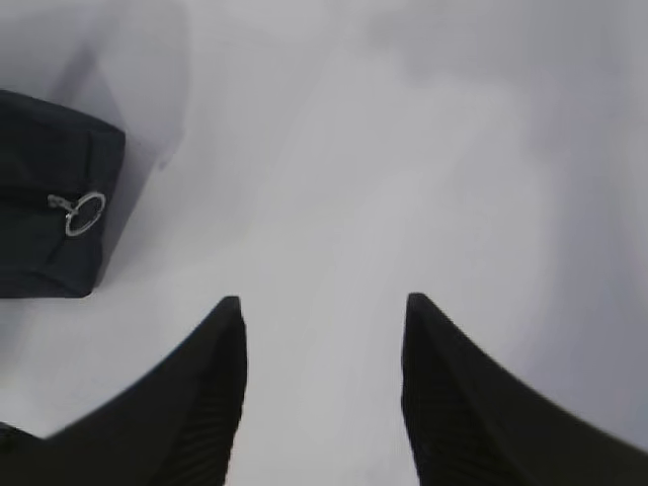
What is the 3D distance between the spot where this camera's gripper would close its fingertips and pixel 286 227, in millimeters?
269

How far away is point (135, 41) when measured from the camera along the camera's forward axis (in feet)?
1.301

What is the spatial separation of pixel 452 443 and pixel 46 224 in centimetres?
31.3

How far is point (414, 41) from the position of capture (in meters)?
0.409

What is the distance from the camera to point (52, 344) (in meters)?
0.370

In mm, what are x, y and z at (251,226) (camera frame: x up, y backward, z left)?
(-1, -386, 58)

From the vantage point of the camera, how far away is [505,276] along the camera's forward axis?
1.286 ft

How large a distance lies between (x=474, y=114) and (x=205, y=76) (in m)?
0.219

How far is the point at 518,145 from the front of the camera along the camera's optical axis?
0.404m

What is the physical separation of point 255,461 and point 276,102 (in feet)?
0.898

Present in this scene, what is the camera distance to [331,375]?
0.377 meters

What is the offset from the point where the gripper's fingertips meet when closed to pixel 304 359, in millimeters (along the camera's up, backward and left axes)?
(-77, -256, 15)

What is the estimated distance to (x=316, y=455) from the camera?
37.0 centimetres

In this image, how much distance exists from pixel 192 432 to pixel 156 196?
1.101 feet

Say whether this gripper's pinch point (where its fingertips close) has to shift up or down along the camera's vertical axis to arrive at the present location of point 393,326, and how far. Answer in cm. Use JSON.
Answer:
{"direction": "down", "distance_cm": 5.3}

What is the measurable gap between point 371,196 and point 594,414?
0.239 metres

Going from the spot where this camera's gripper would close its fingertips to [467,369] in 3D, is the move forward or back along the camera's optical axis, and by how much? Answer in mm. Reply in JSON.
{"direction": "back", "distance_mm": 37}

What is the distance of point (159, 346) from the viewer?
0.373 m

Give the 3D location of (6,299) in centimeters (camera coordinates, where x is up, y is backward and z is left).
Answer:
(-5.5, -37.1, 23.7)

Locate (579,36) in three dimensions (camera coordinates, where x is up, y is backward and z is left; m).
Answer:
(0.156, -0.416, -0.211)

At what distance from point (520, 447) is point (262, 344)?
329 millimetres

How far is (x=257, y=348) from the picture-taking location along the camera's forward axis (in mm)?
377
